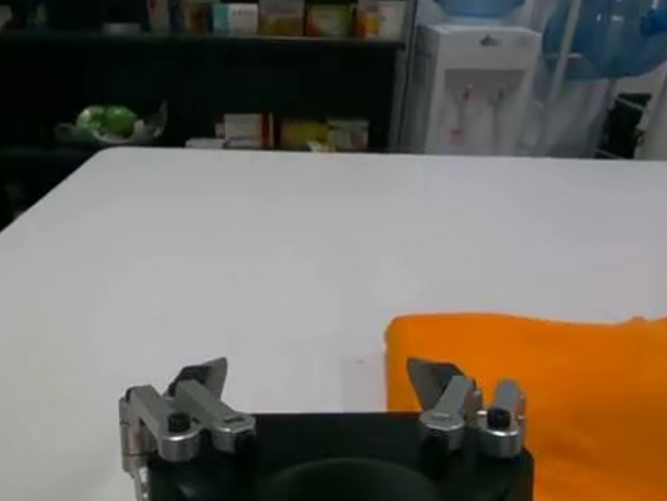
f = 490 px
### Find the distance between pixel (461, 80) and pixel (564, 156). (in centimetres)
75.4 centimetres

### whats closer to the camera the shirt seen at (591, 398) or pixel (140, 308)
the shirt seen at (591, 398)

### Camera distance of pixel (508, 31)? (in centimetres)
140.4 centimetres

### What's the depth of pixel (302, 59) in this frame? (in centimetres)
173.6 centimetres

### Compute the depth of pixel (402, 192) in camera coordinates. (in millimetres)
567 millimetres

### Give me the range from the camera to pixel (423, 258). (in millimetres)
436 millimetres

